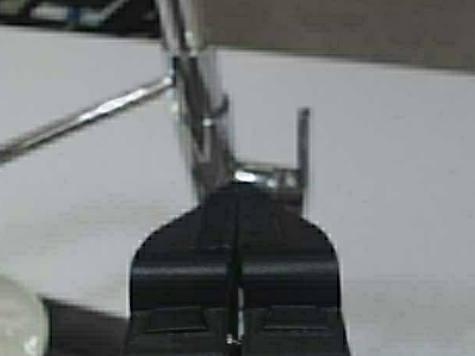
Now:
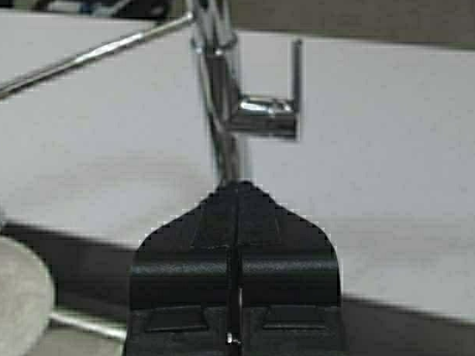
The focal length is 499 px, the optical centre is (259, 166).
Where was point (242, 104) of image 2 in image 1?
[238, 173]
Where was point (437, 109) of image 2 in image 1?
[455, 146]
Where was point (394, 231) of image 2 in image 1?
[411, 299]
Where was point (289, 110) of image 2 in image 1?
[294, 183]
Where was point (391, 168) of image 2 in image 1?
[406, 219]
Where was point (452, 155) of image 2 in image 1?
[474, 203]
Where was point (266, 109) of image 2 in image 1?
[267, 180]
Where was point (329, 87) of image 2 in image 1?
[334, 118]
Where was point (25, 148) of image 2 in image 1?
out of view
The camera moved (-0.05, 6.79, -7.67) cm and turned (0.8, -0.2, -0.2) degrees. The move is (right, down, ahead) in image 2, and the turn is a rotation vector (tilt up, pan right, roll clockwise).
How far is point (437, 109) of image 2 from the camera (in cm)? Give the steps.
In image 1: (455, 146)
Lens distortion: small
With the camera's turn undone = (455, 146) rotated by (-0.8, 0.2, 0.2) degrees = (457, 154)
Shift in y = 154 - 109 = 45 px
Pixels from centre = 154 - 166 = -12 px
Depth = (focal length * move down - pixels from centre * move ahead) / shift = (499 * 6.79 - (-12) * (-7.67)) / 45 = (3388.21 - 92.04) / 45 = 3296.17 / 45 = 73.2 cm
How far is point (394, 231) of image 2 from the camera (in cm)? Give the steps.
In image 1: (411, 299)
Lens distortion: small
With the camera's turn undone = (411, 299) rotated by (-0.8, 0.2, 0.2) degrees = (413, 307)
Shift in y = 307 - 231 = 76 px
Pixels from centre = 307 - 166 = 141 px
Depth = (focal length * move down - pixels from centre * move ahead) / shift = (499 * 6.79 - 141 * (-7.67)) / 76 = (3388.21 - (-1081.47)) / 76 = 4469.68 / 76 = 58.8 cm
